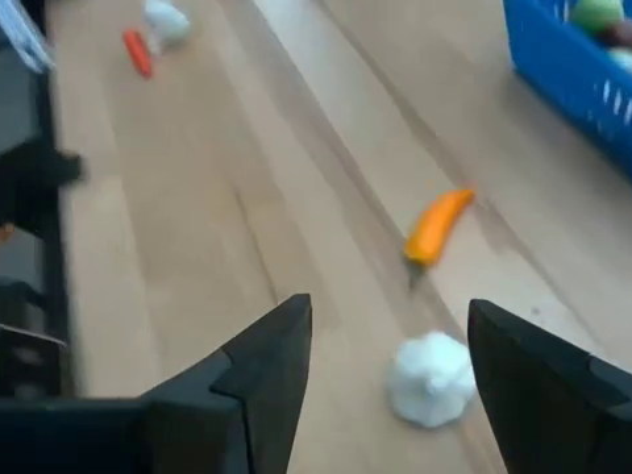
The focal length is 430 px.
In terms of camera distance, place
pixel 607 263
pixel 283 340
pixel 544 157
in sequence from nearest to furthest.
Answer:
pixel 283 340 < pixel 607 263 < pixel 544 157

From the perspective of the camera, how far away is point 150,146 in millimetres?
306

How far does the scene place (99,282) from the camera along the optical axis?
0.852 ft

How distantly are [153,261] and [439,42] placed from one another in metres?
0.226

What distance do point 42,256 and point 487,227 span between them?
10.56 inches

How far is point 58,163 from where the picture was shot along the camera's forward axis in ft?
1.026

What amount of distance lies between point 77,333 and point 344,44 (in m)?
0.249

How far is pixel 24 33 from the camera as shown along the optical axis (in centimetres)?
39.9

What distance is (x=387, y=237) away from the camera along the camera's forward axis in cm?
21.8

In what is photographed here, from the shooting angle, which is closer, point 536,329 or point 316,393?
point 536,329

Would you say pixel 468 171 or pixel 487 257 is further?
pixel 468 171

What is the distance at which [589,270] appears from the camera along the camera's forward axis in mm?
181

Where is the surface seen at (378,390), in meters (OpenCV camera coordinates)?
(0.027, 0.067, 0.184)

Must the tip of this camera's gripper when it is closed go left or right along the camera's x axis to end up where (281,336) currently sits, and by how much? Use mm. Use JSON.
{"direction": "left", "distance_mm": 26}

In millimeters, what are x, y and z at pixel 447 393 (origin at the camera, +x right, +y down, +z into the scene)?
(49, 58, 156)

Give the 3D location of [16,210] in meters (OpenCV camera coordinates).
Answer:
(-0.206, -0.019, 0.315)

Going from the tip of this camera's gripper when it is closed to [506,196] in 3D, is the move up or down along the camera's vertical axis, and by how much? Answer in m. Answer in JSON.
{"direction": "up", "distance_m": 0.040}

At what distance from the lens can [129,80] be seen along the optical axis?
353mm

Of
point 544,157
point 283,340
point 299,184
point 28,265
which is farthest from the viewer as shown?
point 28,265

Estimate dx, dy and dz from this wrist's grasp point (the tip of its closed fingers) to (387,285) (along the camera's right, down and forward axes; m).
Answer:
(0.015, 0.004, 0.098)

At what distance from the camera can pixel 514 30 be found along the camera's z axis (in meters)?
0.222

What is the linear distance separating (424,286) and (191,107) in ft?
0.705

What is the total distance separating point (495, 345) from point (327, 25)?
295 mm

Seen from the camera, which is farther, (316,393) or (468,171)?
(468,171)

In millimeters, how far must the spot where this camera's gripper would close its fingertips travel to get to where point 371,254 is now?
110

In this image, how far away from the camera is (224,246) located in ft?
0.806

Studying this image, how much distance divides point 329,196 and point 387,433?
12.6 centimetres
